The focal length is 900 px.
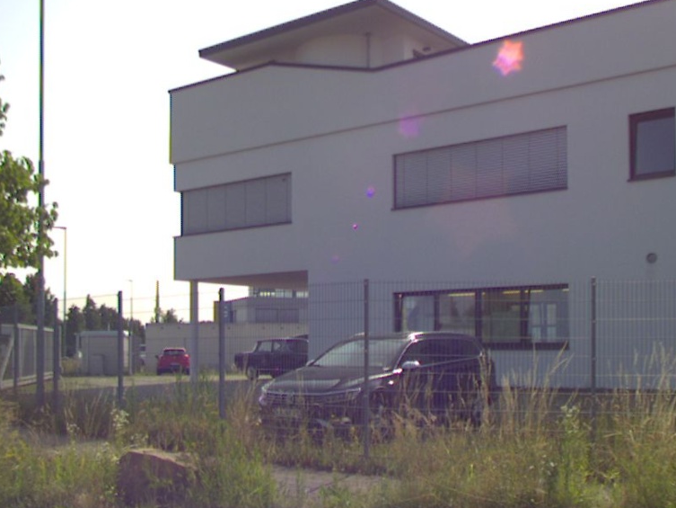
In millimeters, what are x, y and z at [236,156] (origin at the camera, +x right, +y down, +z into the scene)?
(-3399, -3077, 29624)

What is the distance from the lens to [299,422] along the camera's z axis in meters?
10.8

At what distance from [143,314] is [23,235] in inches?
125

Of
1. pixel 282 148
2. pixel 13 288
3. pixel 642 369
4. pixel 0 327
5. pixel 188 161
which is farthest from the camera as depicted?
pixel 188 161

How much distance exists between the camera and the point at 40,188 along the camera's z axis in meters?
11.1

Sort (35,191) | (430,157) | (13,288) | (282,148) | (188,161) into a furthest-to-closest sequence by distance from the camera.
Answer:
(188,161)
(282,148)
(430,157)
(35,191)
(13,288)

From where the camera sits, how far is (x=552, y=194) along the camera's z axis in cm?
2313

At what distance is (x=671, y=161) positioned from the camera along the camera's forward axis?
25.2 m

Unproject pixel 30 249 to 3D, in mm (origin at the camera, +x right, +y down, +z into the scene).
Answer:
(-3871, -56, 11044)

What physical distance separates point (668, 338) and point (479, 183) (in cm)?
632

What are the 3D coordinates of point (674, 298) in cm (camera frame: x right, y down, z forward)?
(766, 104, 2098)

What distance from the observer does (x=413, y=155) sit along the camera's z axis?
25.6 meters

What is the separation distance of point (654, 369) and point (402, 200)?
8293 millimetres

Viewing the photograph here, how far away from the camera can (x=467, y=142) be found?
80.6 ft

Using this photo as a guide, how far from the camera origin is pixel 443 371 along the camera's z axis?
32.9ft

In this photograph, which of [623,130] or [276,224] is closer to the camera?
[623,130]

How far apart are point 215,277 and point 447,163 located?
30.1ft

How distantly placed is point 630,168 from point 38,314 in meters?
14.1

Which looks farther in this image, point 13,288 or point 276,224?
point 276,224

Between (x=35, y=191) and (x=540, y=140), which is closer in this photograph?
(x=35, y=191)

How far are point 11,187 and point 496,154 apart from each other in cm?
1582

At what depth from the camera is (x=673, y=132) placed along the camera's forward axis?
70.0ft

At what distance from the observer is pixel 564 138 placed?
23.1 m
